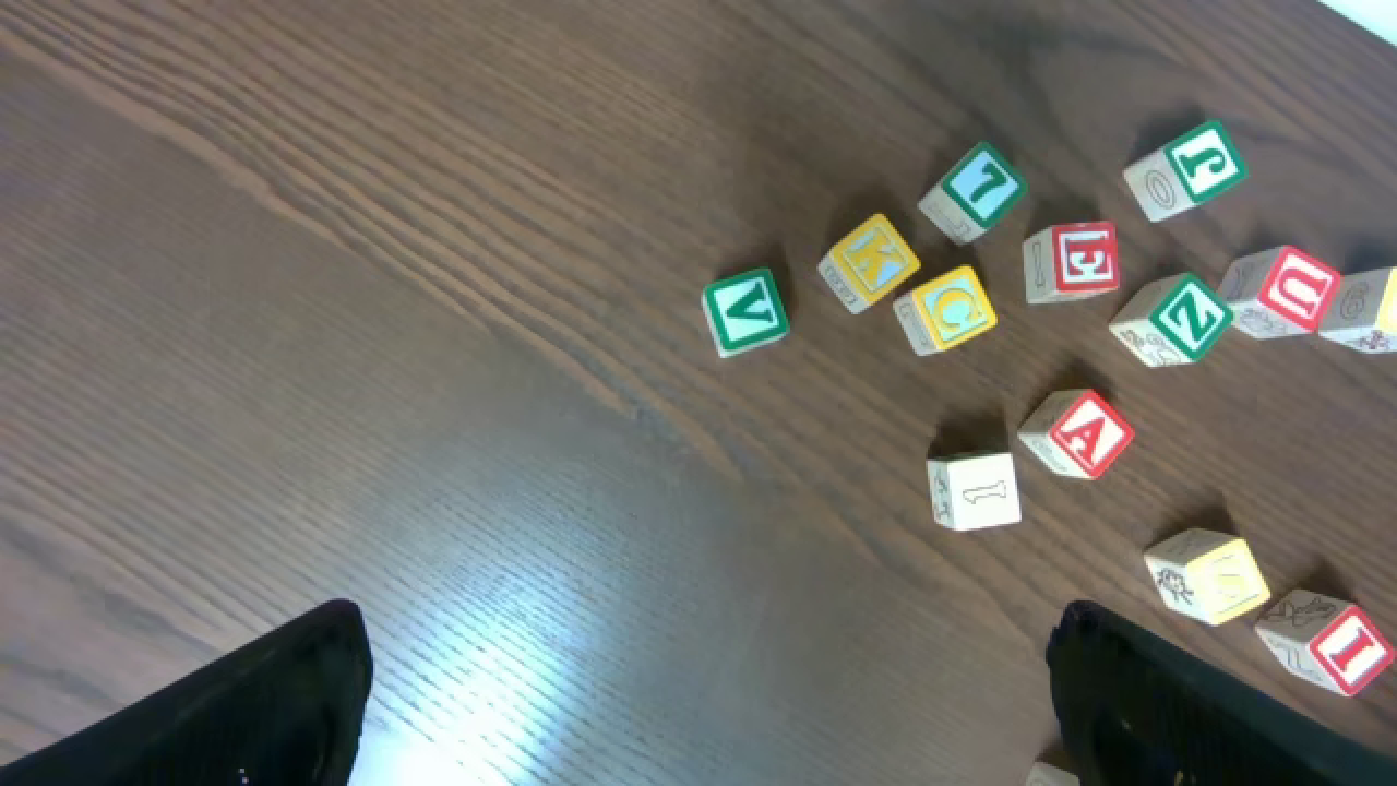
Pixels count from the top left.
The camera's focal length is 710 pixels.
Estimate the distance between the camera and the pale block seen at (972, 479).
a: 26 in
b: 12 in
b
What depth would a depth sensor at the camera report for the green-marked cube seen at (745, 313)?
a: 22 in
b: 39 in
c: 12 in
c
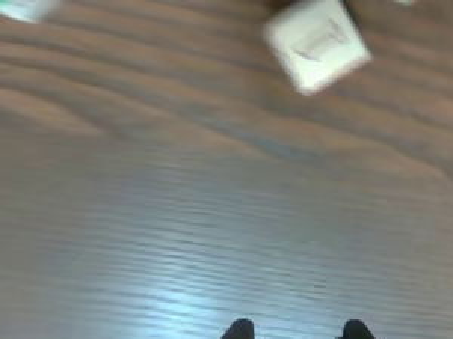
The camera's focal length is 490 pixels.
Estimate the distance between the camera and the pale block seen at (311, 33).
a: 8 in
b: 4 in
a
